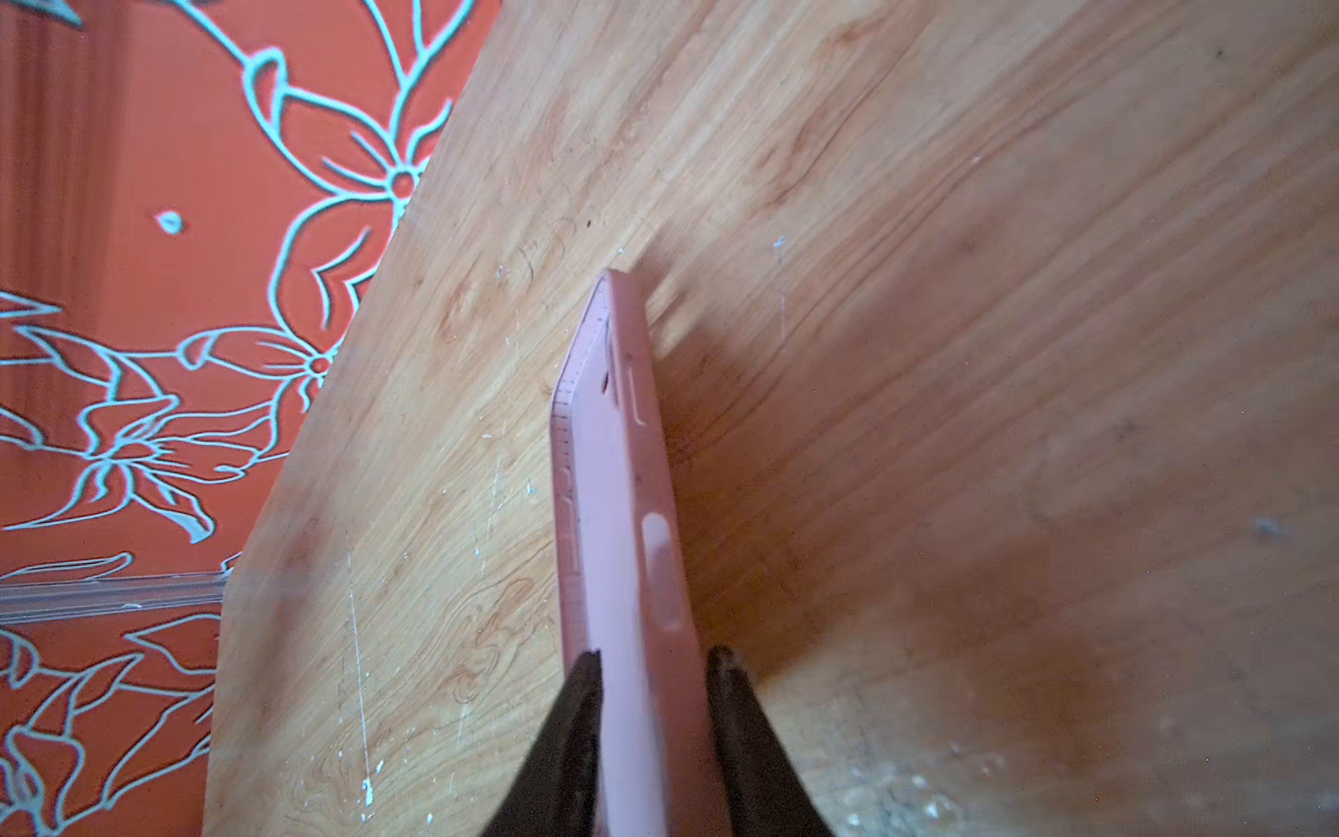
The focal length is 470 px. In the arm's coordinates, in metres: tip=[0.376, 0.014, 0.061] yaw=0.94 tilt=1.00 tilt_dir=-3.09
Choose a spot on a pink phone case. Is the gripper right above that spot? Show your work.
Pink phone case: pixel (639, 562)
Spot straight below the gripper: (764, 638)
Error right in the picture ≈ 0.002 m
Error up in the picture ≈ 0.020 m
Picture right, in the arm's axes = (cos(yaw), sin(yaw)) = (cos(0.94), sin(0.94)) = (0.590, 0.808)
Picture up, in the arm's axes = (-sin(yaw), cos(yaw)) = (-0.808, 0.590)
Move = error right * picture right + error up * picture up = 0.002 * (0.590, 0.808) + 0.020 * (-0.808, 0.590) = (-0.015, 0.013) m
Goal = tip + move = (0.376, 0.014) + (-0.015, 0.013) = (0.361, 0.027) m
Length of the move = sqrt((-0.015)^2 + 0.013^2) = 0.01985 m
Lined up (within 0.02 m)? 0.01985 < 0.02, so yes
